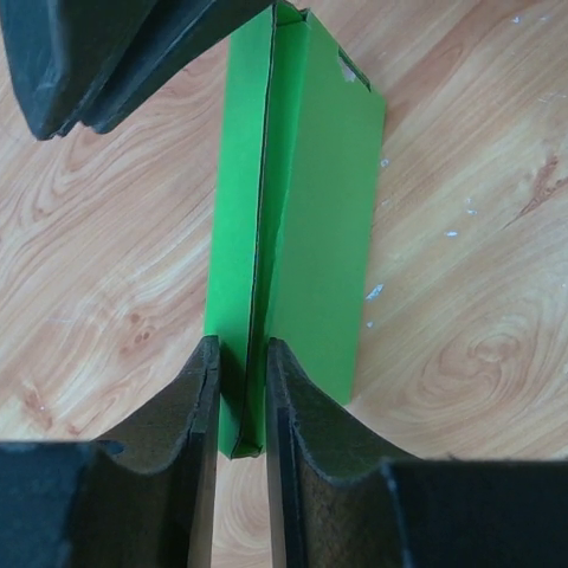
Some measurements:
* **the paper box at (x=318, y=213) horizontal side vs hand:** Right
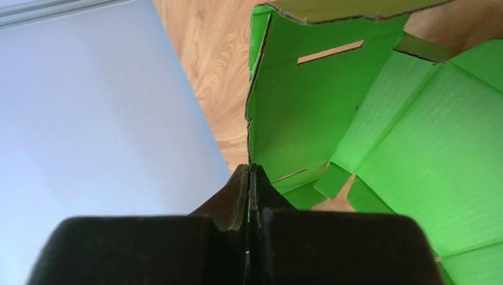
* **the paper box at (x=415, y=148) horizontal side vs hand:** Right
